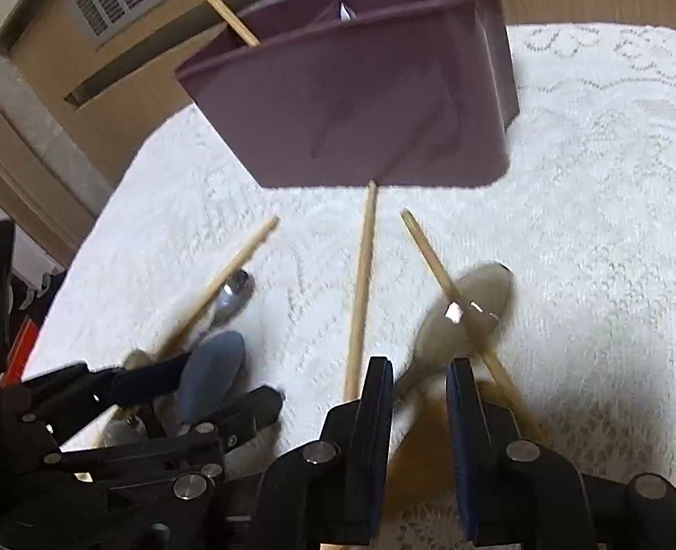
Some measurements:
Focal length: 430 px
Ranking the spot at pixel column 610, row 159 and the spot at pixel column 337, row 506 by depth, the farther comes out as the spot at pixel column 610, row 159.
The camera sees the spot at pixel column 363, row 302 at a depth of 20.0 cm.
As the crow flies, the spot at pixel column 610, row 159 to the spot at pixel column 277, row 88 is 17.6 cm.
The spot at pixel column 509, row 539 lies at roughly 6.0 cm from the camera.
